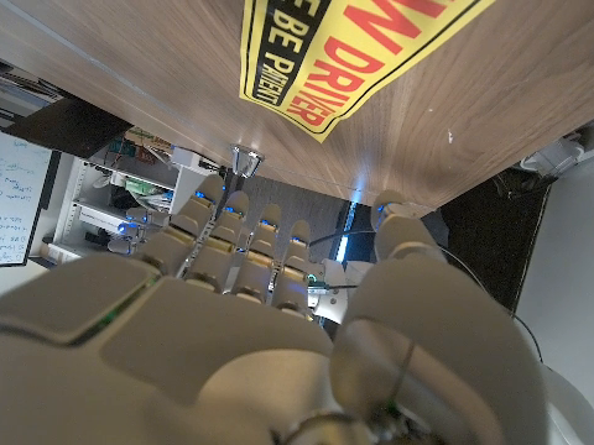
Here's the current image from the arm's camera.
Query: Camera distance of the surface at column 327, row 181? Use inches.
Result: The surface at column 327, row 181 sits about 24 inches away.
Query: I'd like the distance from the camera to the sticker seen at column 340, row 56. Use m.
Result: Its depth is about 0.18 metres.
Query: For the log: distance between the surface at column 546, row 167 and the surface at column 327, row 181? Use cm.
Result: Looks like 139 centimetres.
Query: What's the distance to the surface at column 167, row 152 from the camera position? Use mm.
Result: The depth is 1950 millimetres.
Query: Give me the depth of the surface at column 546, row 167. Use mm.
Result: Looks like 1355 millimetres.
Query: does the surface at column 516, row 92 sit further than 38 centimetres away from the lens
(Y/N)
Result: N
